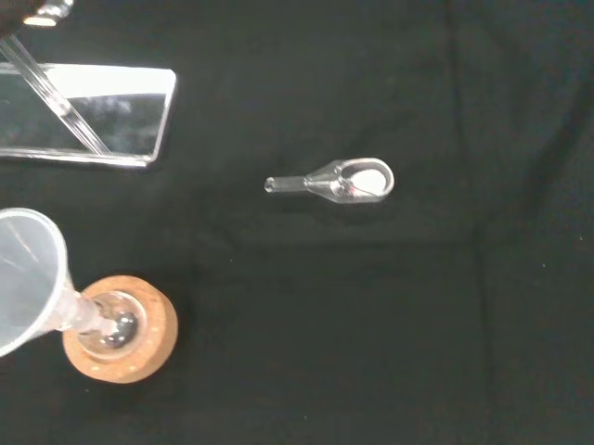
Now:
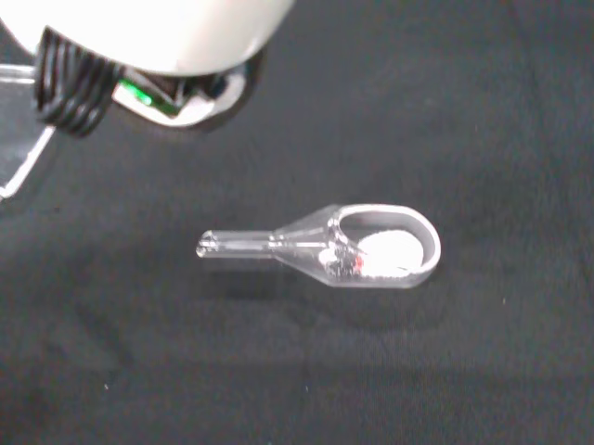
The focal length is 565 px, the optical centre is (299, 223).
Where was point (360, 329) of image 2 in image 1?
[353, 224]
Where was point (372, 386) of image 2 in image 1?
[360, 251]
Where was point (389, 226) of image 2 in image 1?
[367, 168]
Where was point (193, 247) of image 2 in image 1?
[262, 185]
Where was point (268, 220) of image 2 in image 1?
[300, 165]
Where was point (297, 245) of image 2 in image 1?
[319, 183]
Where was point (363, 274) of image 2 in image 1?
[354, 195]
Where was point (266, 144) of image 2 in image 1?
[294, 116]
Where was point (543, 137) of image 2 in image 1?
[457, 104]
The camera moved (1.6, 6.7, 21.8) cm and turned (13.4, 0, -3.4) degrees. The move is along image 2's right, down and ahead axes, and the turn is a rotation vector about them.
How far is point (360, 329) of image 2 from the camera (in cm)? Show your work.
Match in image 1: (353, 224)
Lens distortion: small
Corrected for the turn = (353, 224) rotated by (-13.4, 0, 3.4) degrees = (350, 362)
Disparity in y = 362 - 329 = 33 px
Pixels from centre = 362 - 223 = 139 px
Depth = (focal length × move down - pixels from centre × move ahead) / disparity = (565 × 6.7 - 139 × 21.8) / 33 = (3785.5 - 3030.2) / 33 = 755.3 / 33 = 22.9 cm
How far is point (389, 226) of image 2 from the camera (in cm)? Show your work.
Match in image 1: (367, 168)
Lens distortion: small
Corrected for the turn = (367, 168) rotated by (-13.4, 0, 3.4) degrees = (367, 305)
Disparity in y = 305 - 226 = 79 px
Pixels from centre = 305 - 223 = 82 px
Depth = (focal length × move down - pixels from centre × move ahead) / disparity = (565 × 6.7 - 82 × 21.8) / 79 = (3785.5 - 1787.6) / 79 = 1997.9 / 79 = 25.3 cm
